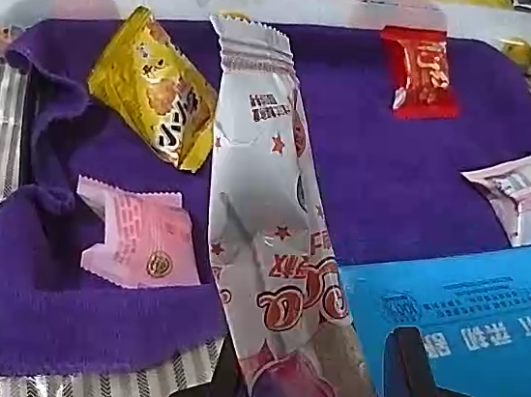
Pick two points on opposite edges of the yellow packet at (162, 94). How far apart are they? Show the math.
True span ≈ 4.8 cm
Opposite edges: (131, 129), (192, 63)
Span in the image = sqrt((192 - 131)^2 + (129 - 63)^2) = 90 px
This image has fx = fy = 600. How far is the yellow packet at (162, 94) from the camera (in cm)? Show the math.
Depth = focal length * true span / span in the image = 600 * 4.8 / 90 = 32.0 cm
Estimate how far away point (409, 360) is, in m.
0.102
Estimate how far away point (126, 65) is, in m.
0.303
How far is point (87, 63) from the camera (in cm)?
33.1
